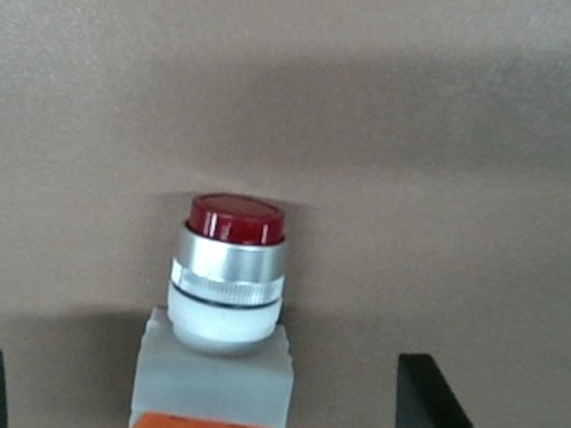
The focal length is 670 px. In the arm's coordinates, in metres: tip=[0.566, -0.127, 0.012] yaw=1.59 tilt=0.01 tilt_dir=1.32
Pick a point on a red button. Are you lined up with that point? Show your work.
Red button: at (215, 380)
Spot straight below the gripper: (200, 391)
Error right in the picture ≈ 0.004 m
Error up in the picture ≈ 0.007 m
Picture right, in the arm's axes = (cos(yaw), sin(yaw)) = (cos(1.59), sin(1.59)) = (-0.019, 1.000)
Picture up, in the arm's axes = (-sin(yaw), cos(yaw)) = (-1.000, -0.019)
Move = error right × picture right + error up × picture up = 0.004 × (-0.019, 1.000) + 0.007 × (-1.000, -0.019) = (-0.007, 0.004) m
Goal = tip + move = (0.566, -0.127) + (-0.007, 0.004) = (0.559, -0.123) m
Distance to move = √((-0.007)² + 0.004²) = 0.008 m
Lined up (within 0.02 m)? 0.008 < 0.02, so yes
